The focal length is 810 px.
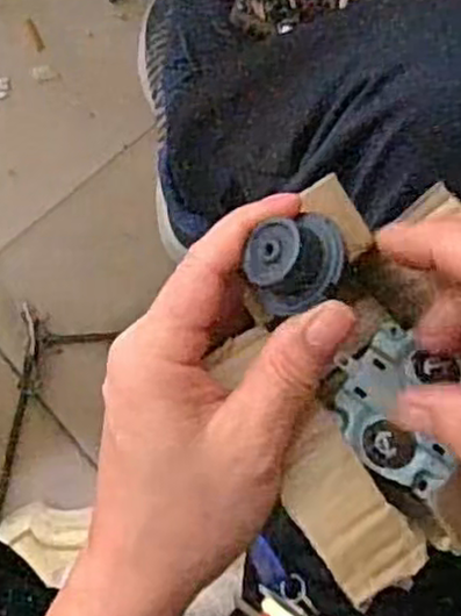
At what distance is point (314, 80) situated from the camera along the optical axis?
747mm

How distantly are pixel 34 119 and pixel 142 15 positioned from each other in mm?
160

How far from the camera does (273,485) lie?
30.6 cm

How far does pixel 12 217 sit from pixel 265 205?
1.769ft

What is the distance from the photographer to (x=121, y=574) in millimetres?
297

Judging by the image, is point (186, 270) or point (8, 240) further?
point (8, 240)

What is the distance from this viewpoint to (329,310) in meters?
0.302

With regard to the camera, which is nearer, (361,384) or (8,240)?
(361,384)

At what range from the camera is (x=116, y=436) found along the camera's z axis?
301 millimetres

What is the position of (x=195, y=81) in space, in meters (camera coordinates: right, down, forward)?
(-0.033, -0.221, 0.773)

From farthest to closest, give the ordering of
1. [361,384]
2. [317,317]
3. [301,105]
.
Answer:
[301,105] > [361,384] > [317,317]

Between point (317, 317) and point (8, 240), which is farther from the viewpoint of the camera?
point (8, 240)

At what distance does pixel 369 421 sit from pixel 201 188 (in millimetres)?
452

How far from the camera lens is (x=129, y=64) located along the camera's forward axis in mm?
826

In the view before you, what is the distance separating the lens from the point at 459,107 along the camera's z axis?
27.42 inches

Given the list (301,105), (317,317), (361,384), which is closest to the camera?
(317,317)

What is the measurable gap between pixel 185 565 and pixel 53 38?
0.653 m

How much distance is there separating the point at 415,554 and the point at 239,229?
5.23 inches

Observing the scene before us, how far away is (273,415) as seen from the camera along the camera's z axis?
30.2cm

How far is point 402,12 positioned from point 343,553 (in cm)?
54.5

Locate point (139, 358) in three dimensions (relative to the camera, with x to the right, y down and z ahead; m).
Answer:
(-0.034, 0.018, 0.302)

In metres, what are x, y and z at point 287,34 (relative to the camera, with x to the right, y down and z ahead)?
(0.055, -0.260, 0.754)

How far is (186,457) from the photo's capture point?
0.297 m
